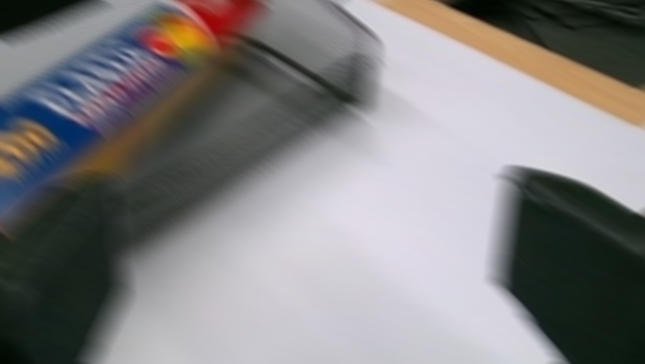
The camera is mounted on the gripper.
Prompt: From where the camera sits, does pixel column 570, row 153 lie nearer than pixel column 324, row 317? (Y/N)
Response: N

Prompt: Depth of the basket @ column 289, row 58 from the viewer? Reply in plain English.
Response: Around 447 millimetres.

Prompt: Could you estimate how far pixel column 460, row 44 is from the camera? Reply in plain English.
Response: Maybe 494 millimetres.

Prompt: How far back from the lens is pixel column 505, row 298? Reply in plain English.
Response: 319 millimetres, roughly.

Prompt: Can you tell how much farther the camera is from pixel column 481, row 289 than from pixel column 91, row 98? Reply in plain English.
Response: Around 44 millimetres, I think.

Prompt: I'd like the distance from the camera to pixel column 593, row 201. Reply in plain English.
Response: The depth is 88 millimetres.

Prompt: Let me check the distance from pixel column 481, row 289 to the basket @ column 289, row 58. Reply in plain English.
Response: Around 245 millimetres, point to point.

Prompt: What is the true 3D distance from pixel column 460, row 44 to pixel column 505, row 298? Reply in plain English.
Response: Looks like 265 millimetres.

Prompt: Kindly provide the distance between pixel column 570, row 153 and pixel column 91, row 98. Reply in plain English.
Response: It comes to 333 millimetres.

